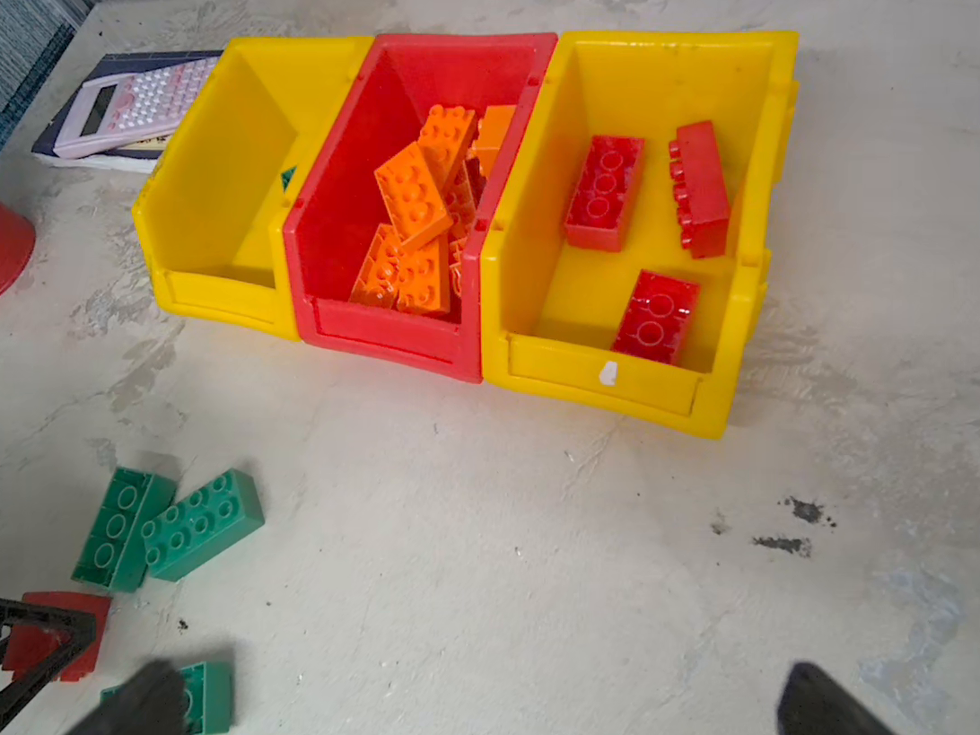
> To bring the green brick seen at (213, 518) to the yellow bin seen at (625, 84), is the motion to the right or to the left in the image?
right
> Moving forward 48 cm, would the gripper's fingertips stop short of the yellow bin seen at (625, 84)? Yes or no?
no
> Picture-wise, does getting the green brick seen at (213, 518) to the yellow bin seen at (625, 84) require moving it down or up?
up
